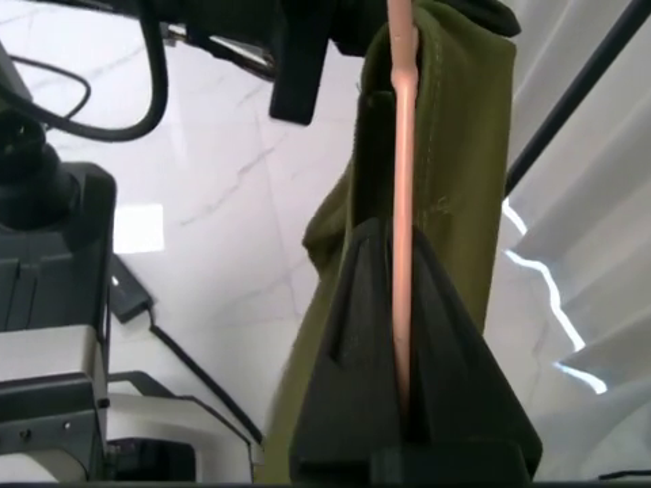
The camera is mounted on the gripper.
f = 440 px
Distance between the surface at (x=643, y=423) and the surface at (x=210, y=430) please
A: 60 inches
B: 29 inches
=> B
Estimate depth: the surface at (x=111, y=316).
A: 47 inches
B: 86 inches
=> A
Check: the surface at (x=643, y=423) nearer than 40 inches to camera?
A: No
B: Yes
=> B
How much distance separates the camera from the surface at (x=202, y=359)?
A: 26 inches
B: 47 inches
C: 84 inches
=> B
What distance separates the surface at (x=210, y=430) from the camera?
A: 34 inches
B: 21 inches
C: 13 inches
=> A
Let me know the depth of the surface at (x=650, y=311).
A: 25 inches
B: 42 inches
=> B
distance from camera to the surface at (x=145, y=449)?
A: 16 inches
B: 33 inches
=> B
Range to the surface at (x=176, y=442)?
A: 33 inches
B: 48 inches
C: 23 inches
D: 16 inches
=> A
